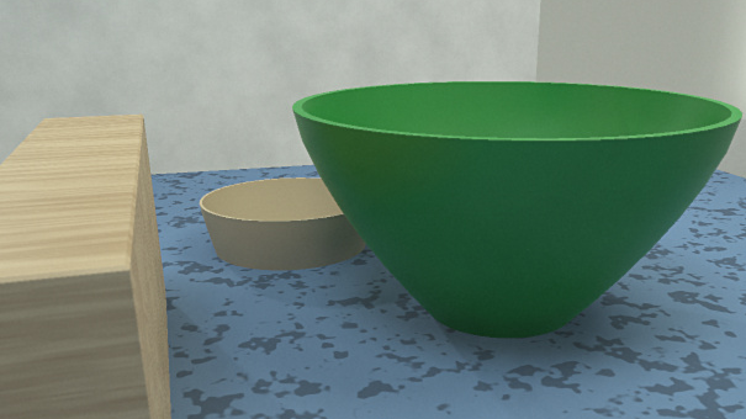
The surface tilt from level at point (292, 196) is 78°.
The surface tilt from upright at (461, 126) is 23°.
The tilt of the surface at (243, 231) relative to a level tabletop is 79°.
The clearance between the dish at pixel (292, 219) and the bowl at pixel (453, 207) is 3.4 cm.
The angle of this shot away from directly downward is 75°.
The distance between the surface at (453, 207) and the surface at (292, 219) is 15.7 cm.
